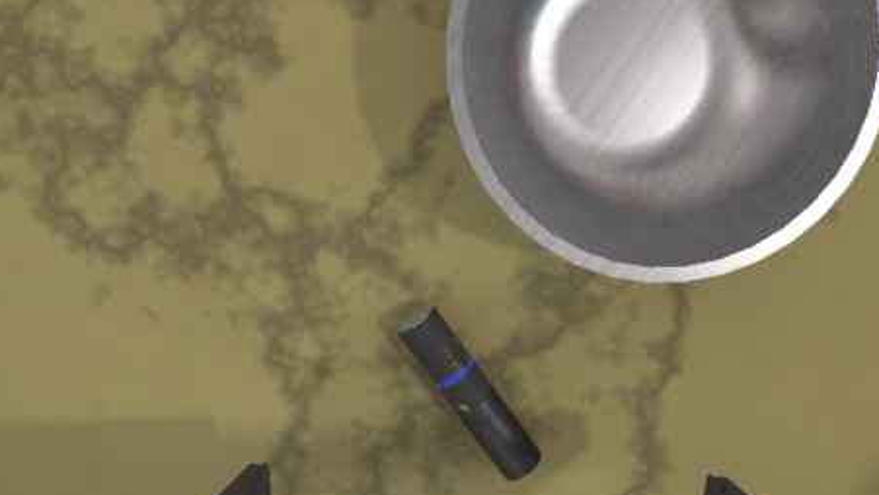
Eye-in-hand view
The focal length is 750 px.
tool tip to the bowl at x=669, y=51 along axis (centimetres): 4.6
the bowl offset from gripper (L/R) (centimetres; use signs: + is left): -4.1
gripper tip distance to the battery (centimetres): 2.1
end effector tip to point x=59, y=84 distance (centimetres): 12.5
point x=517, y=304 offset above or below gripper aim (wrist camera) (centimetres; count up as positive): 2.4
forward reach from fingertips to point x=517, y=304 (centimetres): 3.3
